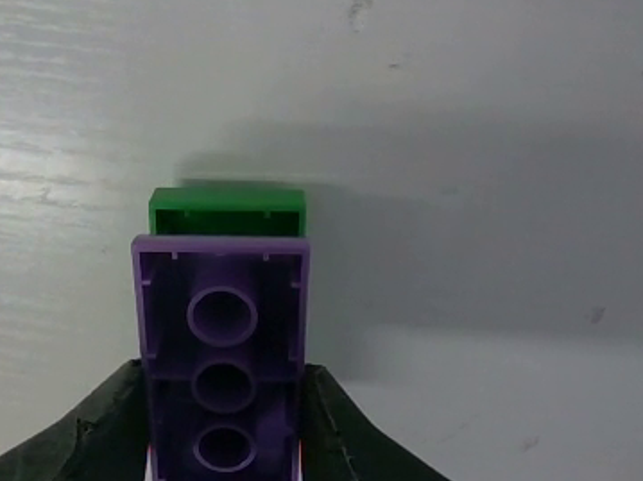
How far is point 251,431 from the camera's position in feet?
0.472

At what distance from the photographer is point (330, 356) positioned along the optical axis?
17.2cm

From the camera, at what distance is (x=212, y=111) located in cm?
14.6

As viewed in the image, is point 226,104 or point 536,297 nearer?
point 226,104

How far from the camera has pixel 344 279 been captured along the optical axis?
0.537 feet

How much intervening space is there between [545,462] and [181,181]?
12.0 cm

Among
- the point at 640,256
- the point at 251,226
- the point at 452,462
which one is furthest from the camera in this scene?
the point at 452,462

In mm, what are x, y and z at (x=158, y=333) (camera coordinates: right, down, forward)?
(-33, 19, 137)

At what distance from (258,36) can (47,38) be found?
4.2 centimetres

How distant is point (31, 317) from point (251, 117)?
2.92 inches

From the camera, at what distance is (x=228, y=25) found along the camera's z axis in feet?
0.457

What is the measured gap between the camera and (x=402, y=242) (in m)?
0.160

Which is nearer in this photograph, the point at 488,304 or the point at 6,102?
the point at 6,102

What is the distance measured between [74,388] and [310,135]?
9.0 cm

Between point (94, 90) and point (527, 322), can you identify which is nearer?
point (94, 90)

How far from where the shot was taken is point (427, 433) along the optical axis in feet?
0.601

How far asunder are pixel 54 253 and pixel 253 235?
0.051m

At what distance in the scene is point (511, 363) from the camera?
0.175 meters

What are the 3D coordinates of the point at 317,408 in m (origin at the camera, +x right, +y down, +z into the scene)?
(-0.001, 0.028, 0.114)

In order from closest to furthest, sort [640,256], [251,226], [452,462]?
[251,226]
[640,256]
[452,462]

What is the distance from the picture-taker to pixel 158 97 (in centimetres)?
14.5

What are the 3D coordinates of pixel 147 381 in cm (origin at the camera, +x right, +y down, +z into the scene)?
(-3.5, 2.8, 13.6)

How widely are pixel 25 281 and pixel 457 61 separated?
108 millimetres
